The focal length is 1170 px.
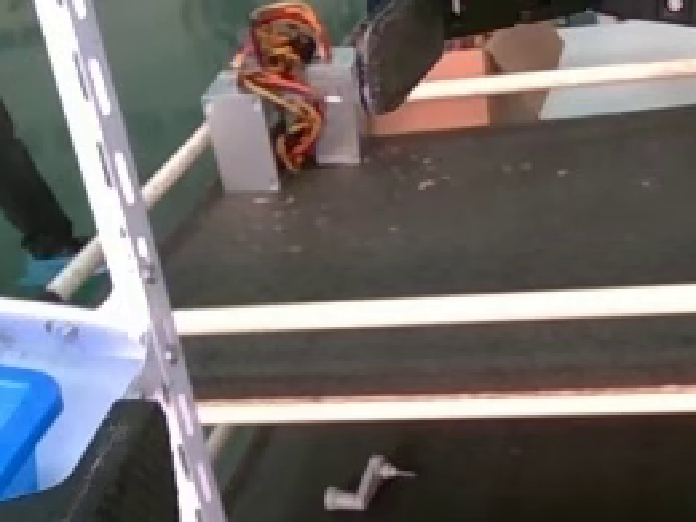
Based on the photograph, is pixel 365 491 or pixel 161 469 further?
pixel 365 491

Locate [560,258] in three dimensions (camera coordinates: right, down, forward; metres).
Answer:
(0.243, -0.002, 1.307)

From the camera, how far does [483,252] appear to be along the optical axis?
136.5cm

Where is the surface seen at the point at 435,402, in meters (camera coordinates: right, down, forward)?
(0.093, 0.149, 1.206)

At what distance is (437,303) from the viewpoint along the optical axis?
46.37 inches

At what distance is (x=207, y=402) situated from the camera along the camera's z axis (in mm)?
1306

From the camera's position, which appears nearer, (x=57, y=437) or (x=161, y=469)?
(x=161, y=469)

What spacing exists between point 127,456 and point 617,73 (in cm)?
169.7

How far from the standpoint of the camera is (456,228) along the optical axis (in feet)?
4.776

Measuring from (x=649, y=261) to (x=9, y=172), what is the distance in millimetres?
2842

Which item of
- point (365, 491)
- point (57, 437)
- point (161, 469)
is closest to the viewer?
point (161, 469)

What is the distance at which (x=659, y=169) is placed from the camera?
150.4 centimetres

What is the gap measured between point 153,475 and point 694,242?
1.197 m

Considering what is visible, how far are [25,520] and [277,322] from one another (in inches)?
43.81

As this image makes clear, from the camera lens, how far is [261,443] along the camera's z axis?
1.802m

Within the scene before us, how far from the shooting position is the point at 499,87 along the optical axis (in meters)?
1.780

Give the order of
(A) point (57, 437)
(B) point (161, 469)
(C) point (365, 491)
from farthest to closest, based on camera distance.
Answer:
(C) point (365, 491), (A) point (57, 437), (B) point (161, 469)

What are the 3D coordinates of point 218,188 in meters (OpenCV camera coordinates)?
(-0.184, -0.102, 1.758)

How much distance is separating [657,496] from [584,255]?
1.341ft

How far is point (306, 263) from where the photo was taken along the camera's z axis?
1.435 metres

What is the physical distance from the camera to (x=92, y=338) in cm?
68.7

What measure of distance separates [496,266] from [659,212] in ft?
0.712
